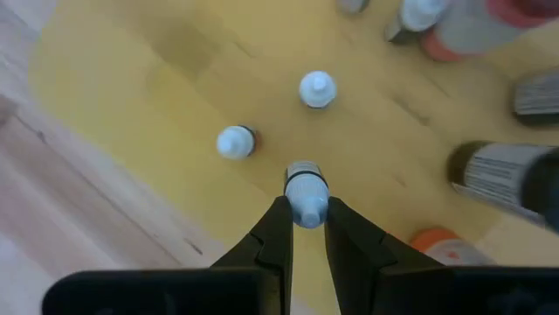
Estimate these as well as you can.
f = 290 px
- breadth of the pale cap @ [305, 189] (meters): 0.013
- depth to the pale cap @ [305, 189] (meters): 0.102
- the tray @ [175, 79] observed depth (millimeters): 182
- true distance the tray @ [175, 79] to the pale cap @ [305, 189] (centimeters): 12.7
